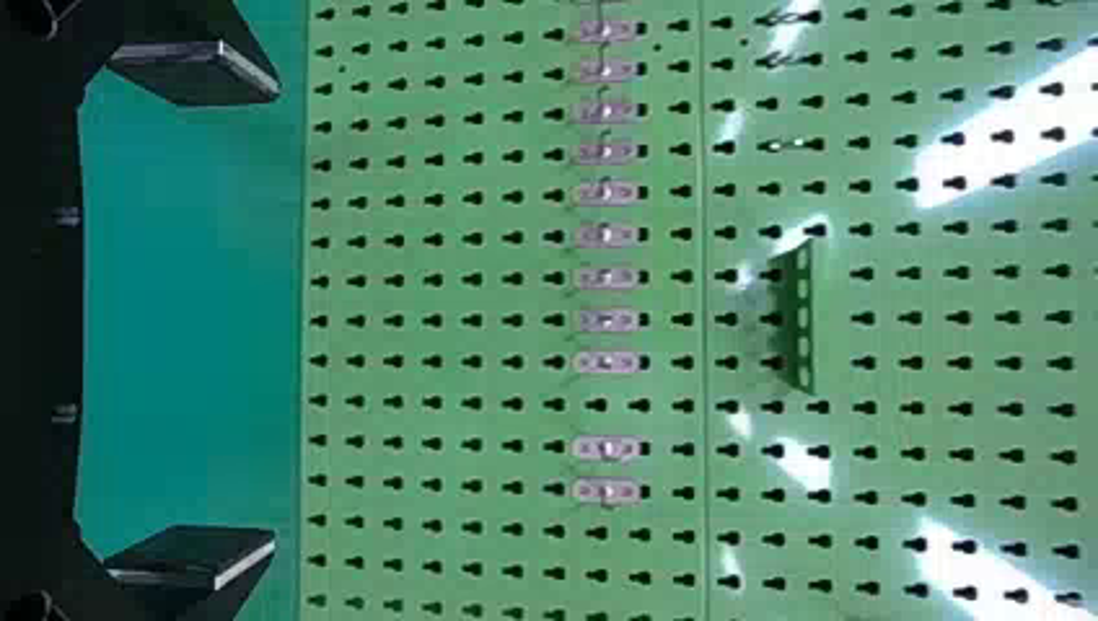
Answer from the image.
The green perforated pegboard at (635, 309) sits 0.656 metres from the camera.
